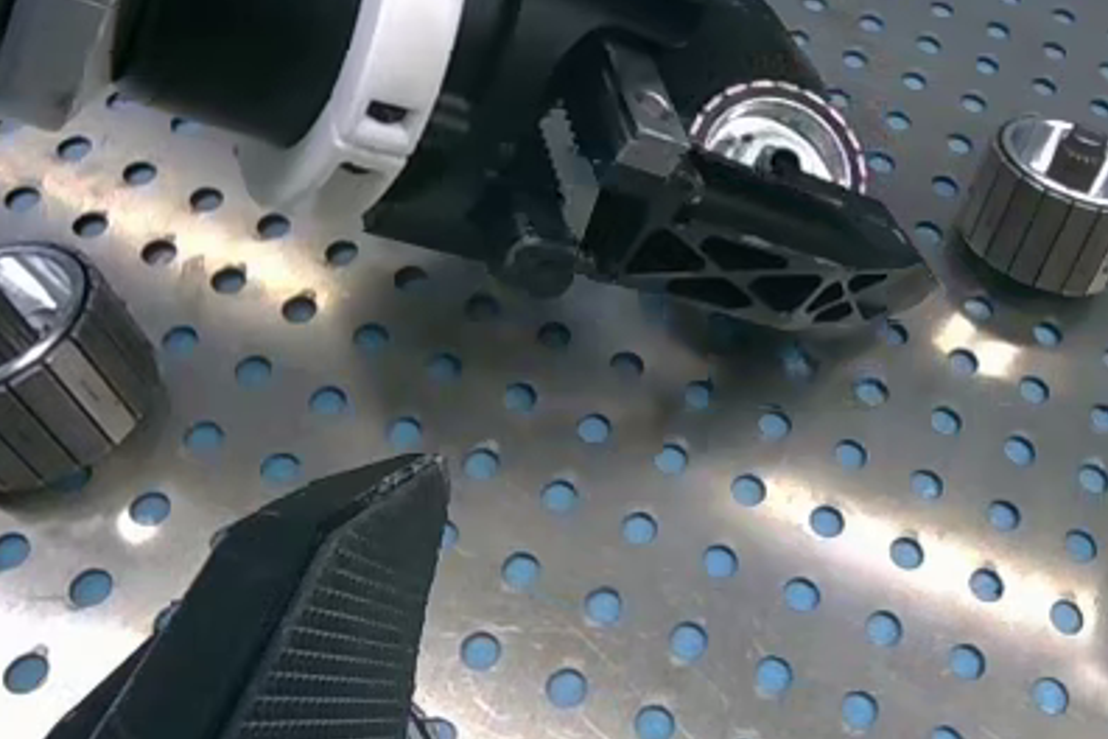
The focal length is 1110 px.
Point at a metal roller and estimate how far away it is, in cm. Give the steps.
Position in the image: (1059, 202)
Endpoints: (1014, 281), (1097, 132)
Apparent size = √((1097 − 1014)² + (281 − 132)²) = 171 px
True size ≈ 3.5 cm
Distance from the camera = focal length × true size ÷ apparent size = 1110 × 3.5 ÷ 171 = 22.7 cm
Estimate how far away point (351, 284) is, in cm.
21.9
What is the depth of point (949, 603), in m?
0.200
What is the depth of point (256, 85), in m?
0.146
